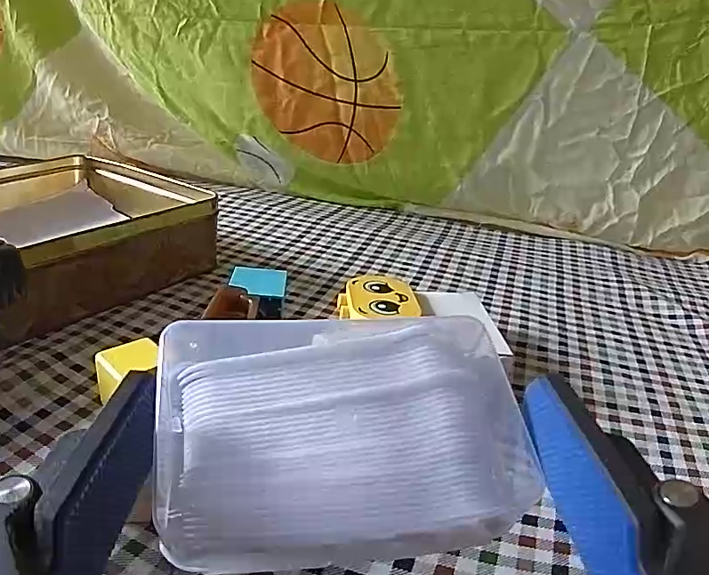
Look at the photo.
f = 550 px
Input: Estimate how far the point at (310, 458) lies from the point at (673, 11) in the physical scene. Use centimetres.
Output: 53 cm
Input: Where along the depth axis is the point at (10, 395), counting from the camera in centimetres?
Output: 22 cm
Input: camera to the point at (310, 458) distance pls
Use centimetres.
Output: 11 cm
